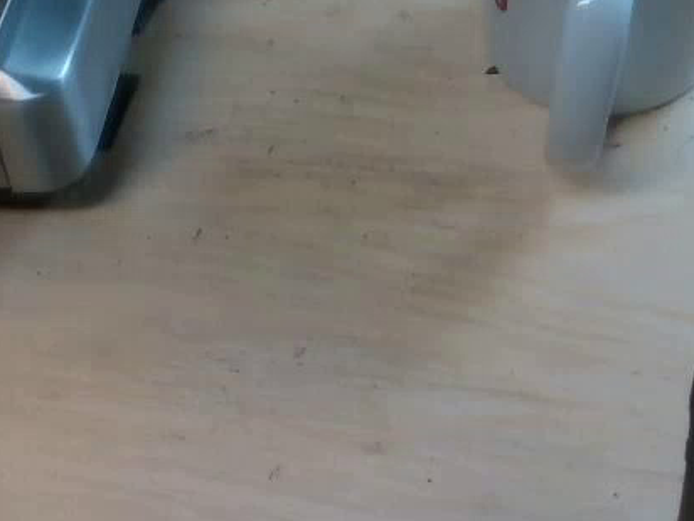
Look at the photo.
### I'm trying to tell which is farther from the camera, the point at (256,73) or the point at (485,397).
the point at (256,73)

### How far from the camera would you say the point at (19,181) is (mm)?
around 336mm

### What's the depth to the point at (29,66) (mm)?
around 316mm

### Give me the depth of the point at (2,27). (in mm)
around 320mm

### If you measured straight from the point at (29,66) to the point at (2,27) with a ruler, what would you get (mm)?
around 17mm

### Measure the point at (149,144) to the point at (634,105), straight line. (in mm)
around 167mm

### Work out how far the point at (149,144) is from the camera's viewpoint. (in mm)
around 366mm

